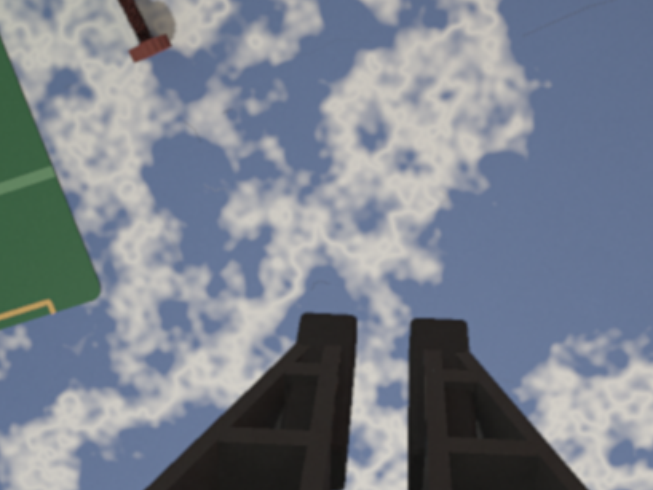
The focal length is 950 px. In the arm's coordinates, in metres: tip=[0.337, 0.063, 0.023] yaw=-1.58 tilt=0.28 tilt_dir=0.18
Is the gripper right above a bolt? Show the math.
Bolt: pixel (133, 15)
Going straight down, the gripper lands at: (406, 218)
Error right in the picture ≈ -0.063 m
Error up in the picture ≈ 0.045 m
Picture right, in the arm's axes = (cos(yaw), sin(yaw)) = (cos(-1.58), sin(-1.58)) = (-0.009, -1.000)
Picture up, in the arm's axes = (-sin(yaw), cos(yaw)) = (1.000, -0.009)
Move = error right × picture right + error up × picture up = -0.063 × (-0.009, -1.000) + 0.045 × (1.000, -0.009) = (0.046, 0.063) m
Target = tip + move = (0.337, 0.063) + (0.046, 0.063) = (0.383, 0.126) m
Length of the move = √(0.046² + 0.063²) = 0.078 m
Lined up (within 0.02 m)? 0.078 ≥ 0.02, so no
